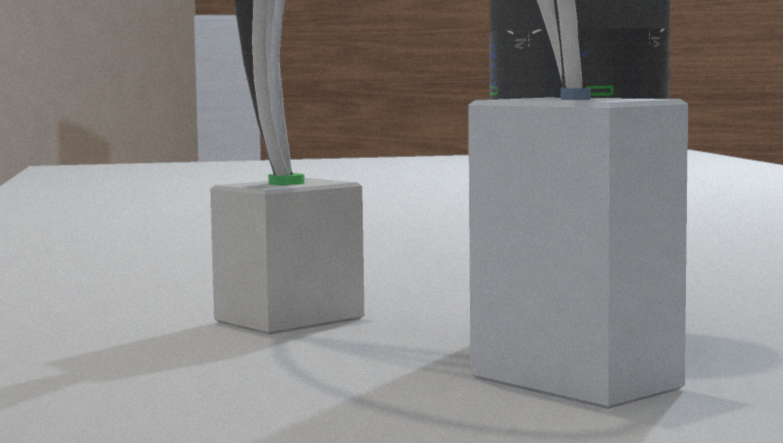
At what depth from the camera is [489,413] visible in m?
0.550

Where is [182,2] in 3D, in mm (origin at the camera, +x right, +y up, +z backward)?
(-635, 666, -4159)

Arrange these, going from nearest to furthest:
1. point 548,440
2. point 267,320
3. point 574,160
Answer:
point 548,440, point 574,160, point 267,320

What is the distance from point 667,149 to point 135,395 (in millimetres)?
248

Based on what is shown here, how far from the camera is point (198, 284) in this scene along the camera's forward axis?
0.883 m

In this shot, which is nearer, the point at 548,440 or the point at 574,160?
the point at 548,440

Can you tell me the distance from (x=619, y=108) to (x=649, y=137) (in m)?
0.023

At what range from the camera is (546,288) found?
1.878 ft

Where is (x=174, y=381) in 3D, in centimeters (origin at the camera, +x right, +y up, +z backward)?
(-9.7, -7.2, -61.4)

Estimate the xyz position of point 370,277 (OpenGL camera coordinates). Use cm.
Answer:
(-1.4, -3.7, -90.4)

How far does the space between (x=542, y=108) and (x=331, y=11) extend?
11.674 feet

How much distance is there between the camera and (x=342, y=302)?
0.745 meters

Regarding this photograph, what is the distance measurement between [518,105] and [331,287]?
0.667 feet

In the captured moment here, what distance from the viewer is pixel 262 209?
0.708 m

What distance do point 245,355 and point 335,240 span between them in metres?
0.100

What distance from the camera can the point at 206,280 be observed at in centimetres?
90.2

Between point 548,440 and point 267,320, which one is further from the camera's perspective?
point 267,320

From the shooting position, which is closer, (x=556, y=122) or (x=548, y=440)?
(x=548, y=440)

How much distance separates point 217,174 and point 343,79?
2.350 meters

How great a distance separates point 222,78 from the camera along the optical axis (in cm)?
301.6

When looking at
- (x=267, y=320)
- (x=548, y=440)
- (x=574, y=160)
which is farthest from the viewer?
(x=267, y=320)

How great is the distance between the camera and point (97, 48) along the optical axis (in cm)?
374.1

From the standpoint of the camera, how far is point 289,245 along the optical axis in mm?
718
